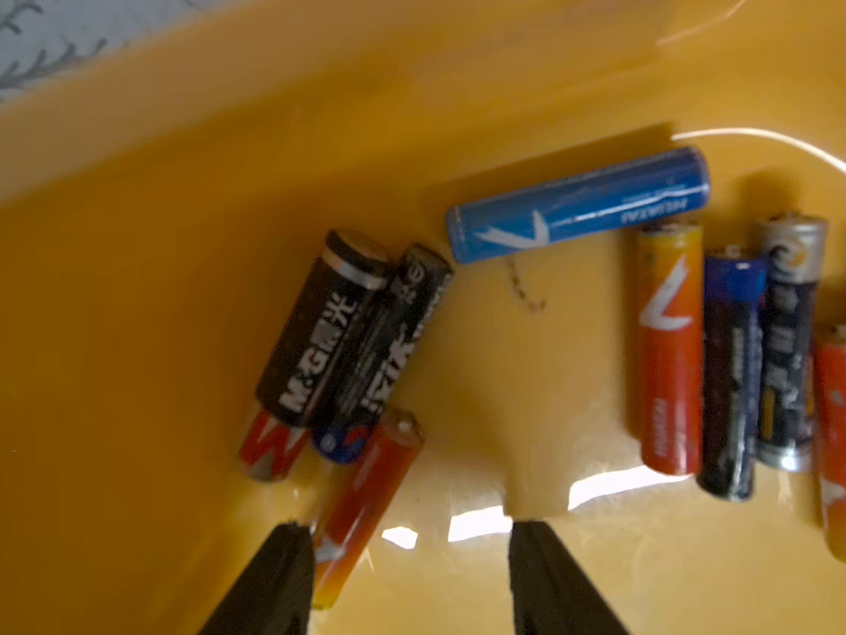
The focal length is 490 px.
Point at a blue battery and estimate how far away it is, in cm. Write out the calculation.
Position in the image: (654, 188)
Endpoints: (450, 238), (708, 173)
Apparent size = √((708 − 450)² + (238 − 173)²) = 266 px
True size ≈ 4.3 cm
Distance from the camera = focal length × true size ÷ apparent size = 490 × 4.3 ÷ 266 = 7.9 cm
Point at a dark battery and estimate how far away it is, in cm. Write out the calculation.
Position in the image: (737, 272)
Endpoints: (728, 499), (736, 247)
Apparent size = √((736 − 728)² + (499 − 247)²) = 252 px
True size ≈ 4.3 cm
Distance from the camera = focal length × true size ÷ apparent size = 490 × 4.3 ÷ 252 = 8.4 cm
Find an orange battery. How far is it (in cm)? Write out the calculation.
Position in the image: (362, 498)
Endpoints: (334, 494), (380, 520)
Apparent size = √((380 − 334)² + (520 − 494)²) = 53 px
True size ≈ 1.0 cm
Distance from the camera = focal length × true size ÷ apparent size = 490 × 1.0 ÷ 53 = 9.2 cm
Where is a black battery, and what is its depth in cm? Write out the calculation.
Position in the image: (333, 309)
Endpoints: (282, 421), (368, 239)
Apparent size = √((368 − 282)² + (421 − 239)²) = 201 px
True size ≈ 3.6 cm
Distance from the camera = focal length × true size ÷ apparent size = 490 × 3.6 ÷ 201 = 8.8 cm
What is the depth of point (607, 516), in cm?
9.9
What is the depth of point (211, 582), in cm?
9.7
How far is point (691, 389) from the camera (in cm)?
8.6
